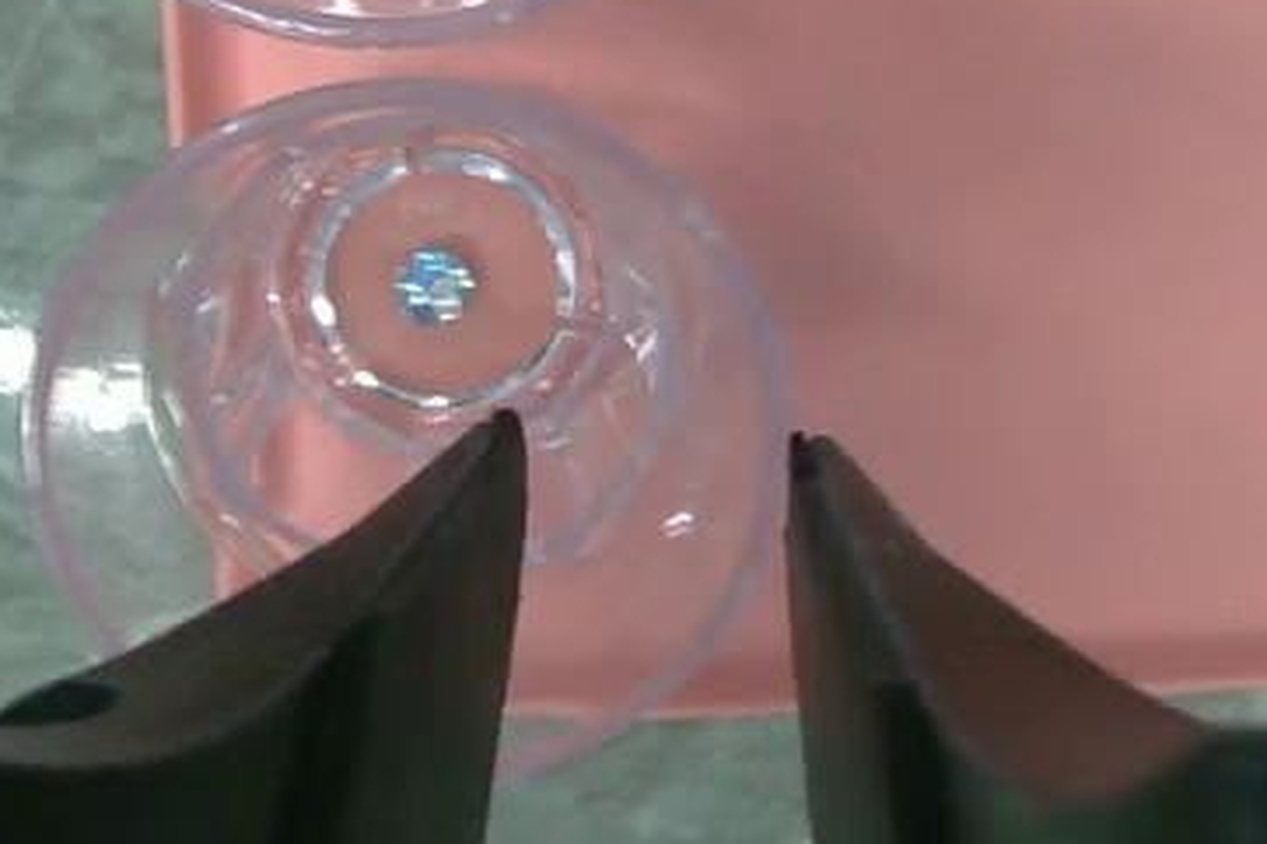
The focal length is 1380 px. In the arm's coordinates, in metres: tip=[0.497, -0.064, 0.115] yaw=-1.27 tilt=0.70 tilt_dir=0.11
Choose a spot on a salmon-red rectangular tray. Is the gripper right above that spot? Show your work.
Salmon-red rectangular tray: pixel (1230, 40)
Going straight down, the gripper lands at: (596, 293)
Error right in the image ≈ 0.114 m
Error up in the image ≈ 0.045 m
Image right, in the arm's axes = (cos(yaw), sin(yaw)) = (cos(-1.27), sin(-1.27)) = (0.296, -0.955)
Image up, in the arm's axes = (-sin(yaw), cos(yaw)) = (0.955, 0.296)
Move = error right · image right + error up · image up = 0.114 · (0.296, -0.955) + 0.045 · (0.955, 0.296) = (0.077, -0.096) m
New position = tip + move = (0.497, -0.064) + (0.077, -0.096) = (0.574, -0.160) m
Distance to move = √(0.077² + (-0.096)²) = 0.123 m
Lined up (within 0.02 m)? 0.123 ≥ 0.02, so no
